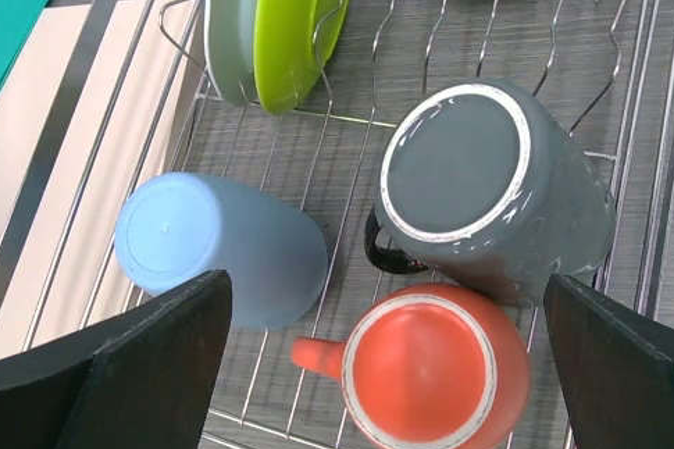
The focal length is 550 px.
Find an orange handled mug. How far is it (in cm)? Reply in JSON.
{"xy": [431, 367], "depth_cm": 19.1}
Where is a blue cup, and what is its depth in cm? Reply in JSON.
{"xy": [188, 224], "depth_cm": 22.7}
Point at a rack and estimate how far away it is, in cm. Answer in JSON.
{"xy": [280, 437], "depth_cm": 32.9}
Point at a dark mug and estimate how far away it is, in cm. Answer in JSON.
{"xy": [494, 200], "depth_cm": 21.5}
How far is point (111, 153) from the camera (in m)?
0.395
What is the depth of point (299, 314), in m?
0.310
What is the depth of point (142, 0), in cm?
42.2
